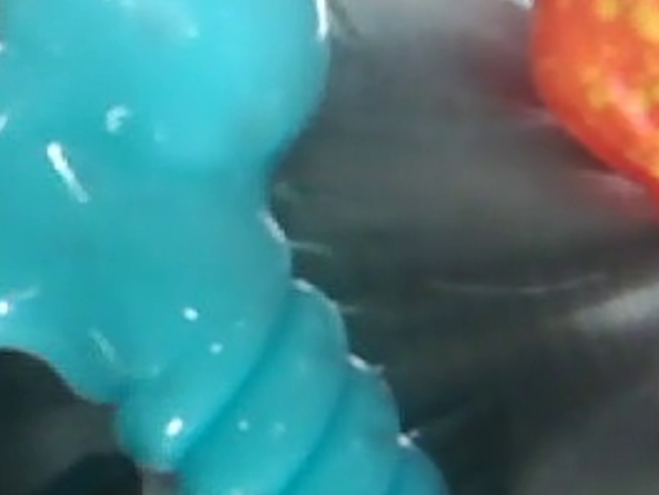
Say which is nearer to the lens: the spot at (582, 138) or the spot at (430, 336). Answer in a sentence.

Of the spot at (430, 336) and the spot at (582, 138), the one nearer the lens is the spot at (582, 138).

Tell me how far into the scene the spot at (136, 411) sits, measured from the camera. I need it in inches. Answer in a sentence.

Relative to the camera, the spot at (136, 411) sits at a depth of 4.8 inches.

Find the difference in distance from the camera, the spot at (622, 468) versus the spot at (587, 48). I need it in inches. Answer in a sentence.

From the camera, the spot at (622, 468) is more distant than the spot at (587, 48) by 1.6 inches.

